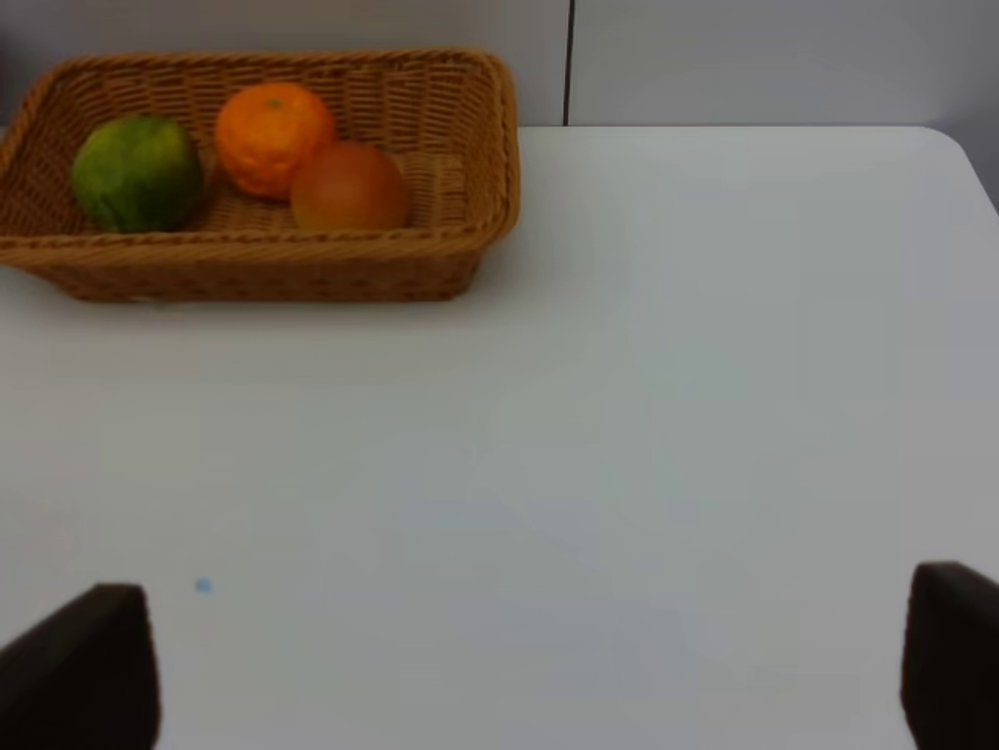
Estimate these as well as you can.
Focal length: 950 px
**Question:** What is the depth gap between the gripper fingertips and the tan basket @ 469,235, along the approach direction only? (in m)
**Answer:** 0.372

